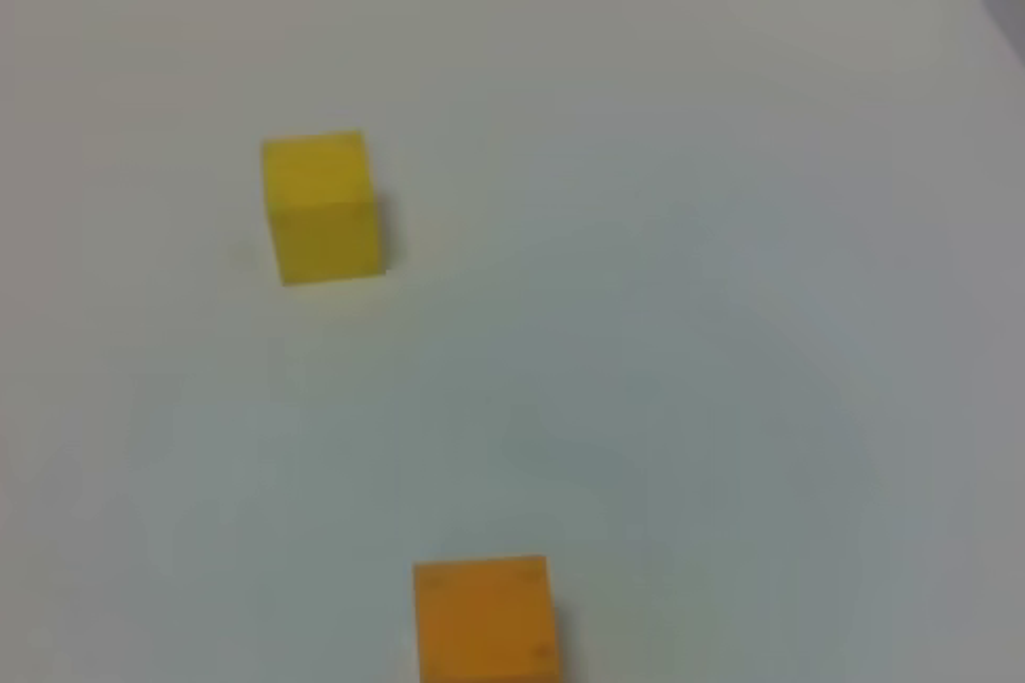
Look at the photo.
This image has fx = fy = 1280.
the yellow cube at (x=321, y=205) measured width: 4.0 centimeters.
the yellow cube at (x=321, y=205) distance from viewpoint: 46.7 centimeters.
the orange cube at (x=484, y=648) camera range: 35.8 centimeters.
